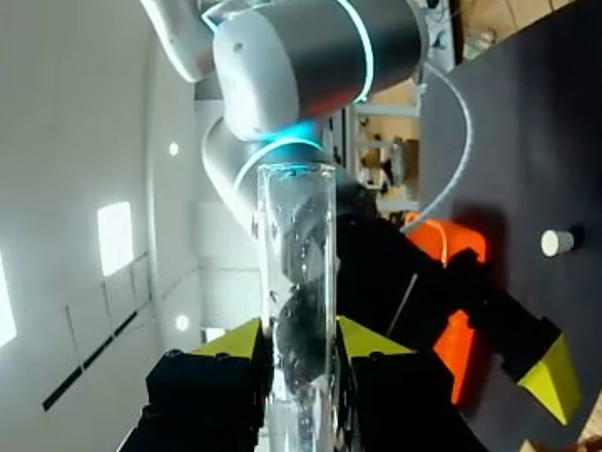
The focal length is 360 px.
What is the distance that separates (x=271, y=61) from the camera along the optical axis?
0.215m

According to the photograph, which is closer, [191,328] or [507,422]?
[507,422]

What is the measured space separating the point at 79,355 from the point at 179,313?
7.519 feet

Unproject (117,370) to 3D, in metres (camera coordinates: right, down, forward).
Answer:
(-1.708, 1.414, 2.853)

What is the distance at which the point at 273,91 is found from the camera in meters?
0.226

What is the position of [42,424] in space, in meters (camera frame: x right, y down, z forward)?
(-1.700, 1.396, 1.632)

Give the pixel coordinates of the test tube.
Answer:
(296, 322)

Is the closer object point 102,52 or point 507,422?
point 507,422

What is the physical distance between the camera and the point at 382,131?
140.55 inches

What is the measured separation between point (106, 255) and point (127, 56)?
6.423 feet

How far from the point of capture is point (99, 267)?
270.3 cm

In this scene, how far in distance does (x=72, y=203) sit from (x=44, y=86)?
0.910 meters

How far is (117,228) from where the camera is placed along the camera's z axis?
299.5 centimetres

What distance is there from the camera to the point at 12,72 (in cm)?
144.7

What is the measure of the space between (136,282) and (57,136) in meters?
1.865

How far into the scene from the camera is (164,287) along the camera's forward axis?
404.6 cm

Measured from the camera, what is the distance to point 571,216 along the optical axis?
0.813 feet

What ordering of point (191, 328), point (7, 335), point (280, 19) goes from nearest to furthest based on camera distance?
1. point (280, 19)
2. point (7, 335)
3. point (191, 328)
